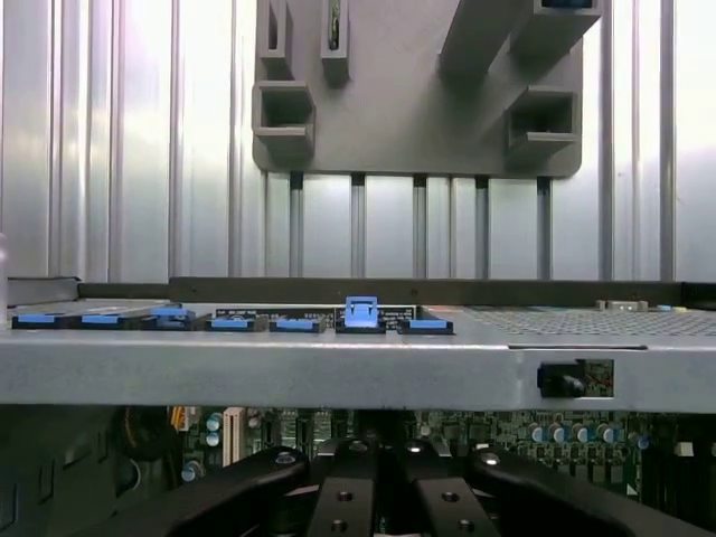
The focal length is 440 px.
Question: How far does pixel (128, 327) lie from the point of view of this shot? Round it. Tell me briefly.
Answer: The depth is 0.14 meters.

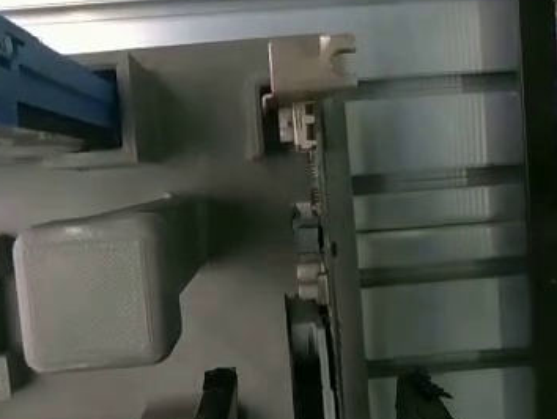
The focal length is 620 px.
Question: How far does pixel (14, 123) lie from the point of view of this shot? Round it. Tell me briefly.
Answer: The depth is 0.14 meters.

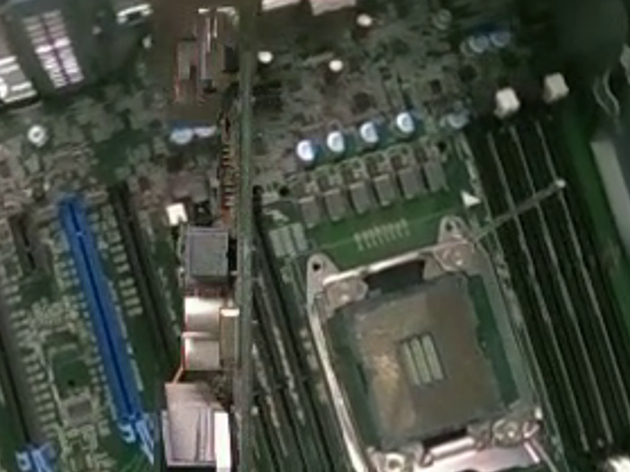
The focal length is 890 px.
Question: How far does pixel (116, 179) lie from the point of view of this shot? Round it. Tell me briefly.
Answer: The depth is 0.35 meters.

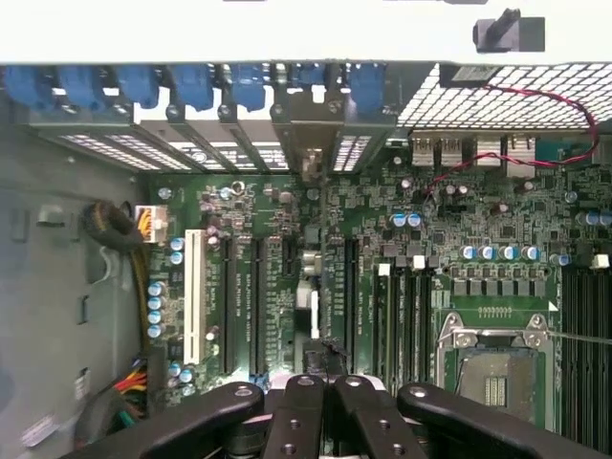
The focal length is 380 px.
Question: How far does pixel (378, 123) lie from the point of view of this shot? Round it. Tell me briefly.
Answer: The depth is 0.14 meters.

